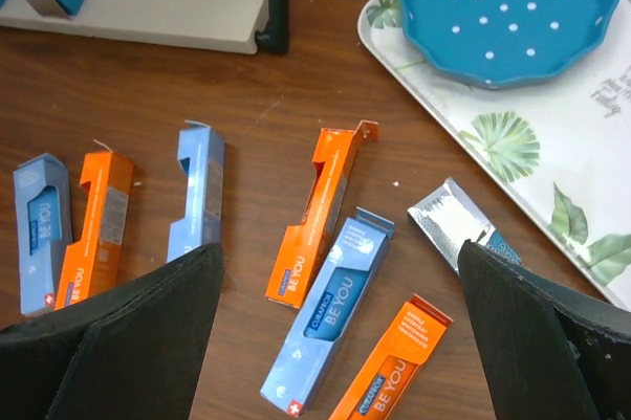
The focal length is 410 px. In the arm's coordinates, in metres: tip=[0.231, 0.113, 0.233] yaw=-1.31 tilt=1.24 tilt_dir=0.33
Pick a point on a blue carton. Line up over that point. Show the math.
Blue carton: at (318, 331)
Spot straight below the gripper: (392, 309)
Offset right in the picture ≈ -0.059 m
Offset up in the picture ≈ -0.018 m
Picture right, in the arm's axes = (cos(yaw), sin(yaw)) = (cos(-1.31), sin(-1.31)) = (0.258, -0.966)
Picture up, in the arm's axes = (-sin(yaw), cos(yaw)) = (0.966, 0.258)
Move = offset right × picture right + offset up × picture up = -0.059 × (0.258, -0.966) + (-0.018) × (0.966, 0.258) = (-0.033, 0.052) m
Goal = tip + move = (0.231, 0.113) + (-0.033, 0.052) = (0.198, 0.165) m
Distance to move = √((-0.033)² + 0.052²) = 0.062 m
Lined up before the move (within 0.02 m)? 0.062 ≥ 0.02, so no
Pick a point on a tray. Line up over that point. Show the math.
Tray: at (573, 145)
Spot straight below the gripper: (392, 309)
Offset right in the picture ≈ 0.165 m
Offset up in the picture ≈ 0.136 m
Picture right, in the arm's axes = (cos(yaw), sin(yaw)) = (cos(-1.31), sin(-1.31)) = (0.258, -0.966)
Picture up, in the arm's axes = (-sin(yaw), cos(yaw)) = (0.966, 0.258)
Move = offset right × picture right + offset up × picture up = 0.165 × (0.258, -0.966) + 0.136 × (0.966, 0.258) = (0.174, -0.124) m
Goal = tip + move = (0.231, 0.113) + (0.174, -0.124) = (0.405, -0.011) m
Distance to move = √(0.174² + (-0.124)²) = 0.214 m
Lined up before the move (within 0.02 m)? 0.214 ≥ 0.02, so no
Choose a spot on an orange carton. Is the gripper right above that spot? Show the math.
Orange carton: at (306, 241)
Spot straight below the gripper: (392, 309)
Offset right in the picture ≈ -0.067 m
Offset up in the picture ≈ 0.053 m
Picture right, in the arm's axes = (cos(yaw), sin(yaw)) = (cos(-1.31), sin(-1.31)) = (0.258, -0.966)
Picture up, in the arm's axes = (-sin(yaw), cos(yaw)) = (0.966, 0.258)
Move = offset right × picture right + offset up × picture up = -0.067 × (0.258, -0.966) + 0.053 × (0.966, 0.258) = (0.034, 0.078) m
Goal = tip + move = (0.231, 0.113) + (0.034, 0.078) = (0.265, 0.191) m
Distance to move = √(0.034² + 0.078²) = 0.085 m
Lined up (within 0.02 m)? 0.085 ≥ 0.02, so no
